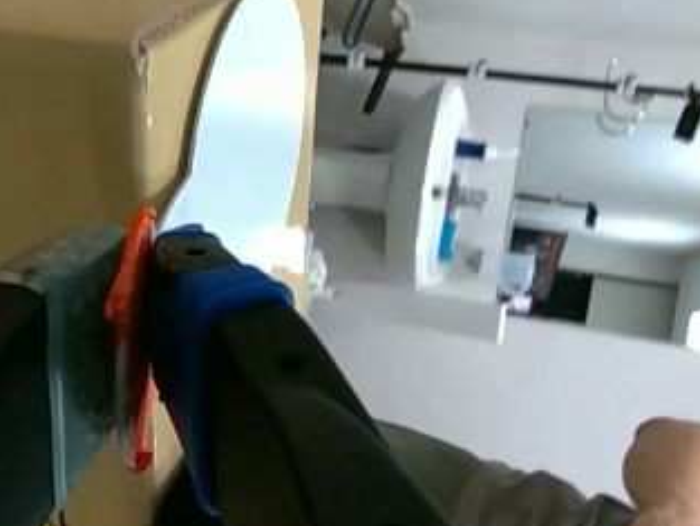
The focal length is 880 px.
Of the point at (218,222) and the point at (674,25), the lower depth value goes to the point at (218,222).
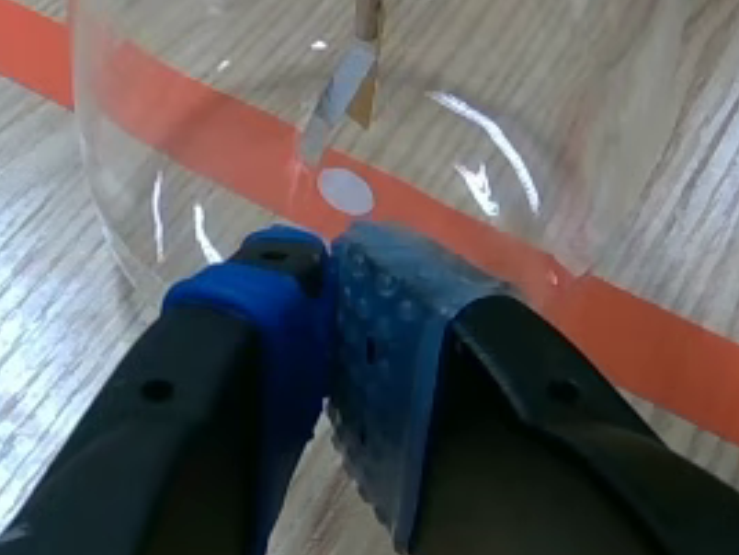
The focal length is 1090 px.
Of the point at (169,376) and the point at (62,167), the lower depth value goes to the point at (169,376).
